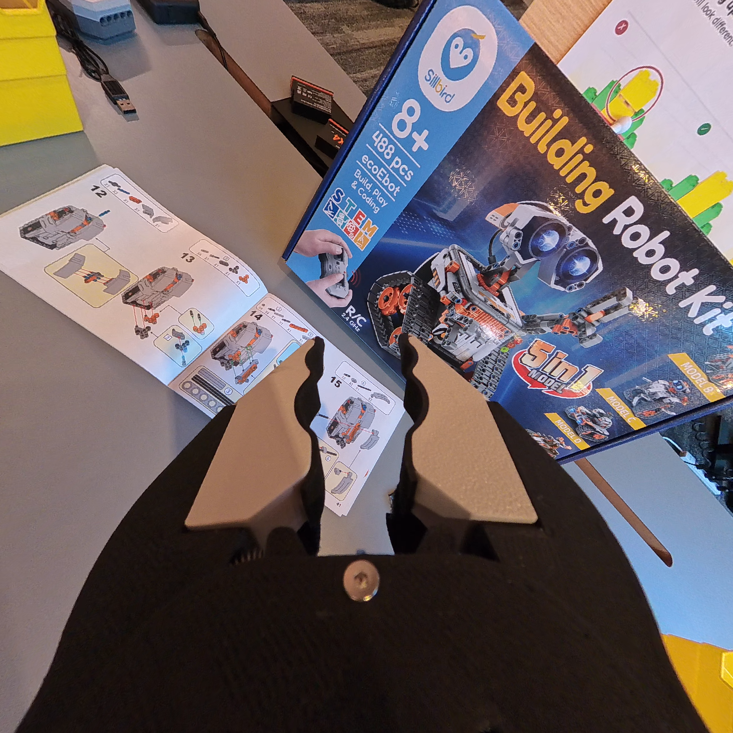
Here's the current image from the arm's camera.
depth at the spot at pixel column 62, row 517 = 20.3 centimetres
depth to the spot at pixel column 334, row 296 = 29.5 centimetres
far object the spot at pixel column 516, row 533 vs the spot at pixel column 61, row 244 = the spot at pixel column 61, row 244
